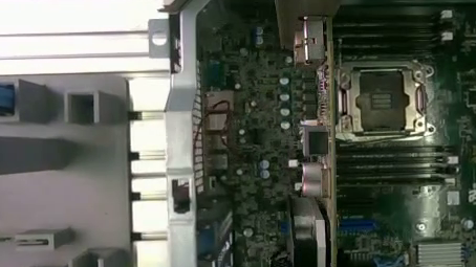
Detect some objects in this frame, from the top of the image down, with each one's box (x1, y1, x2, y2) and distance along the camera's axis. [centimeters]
1. blue plastic part: [205, 60, 225, 89]; 38.9 cm
2. blue plastic part: [197, 222, 219, 254]; 28.4 cm

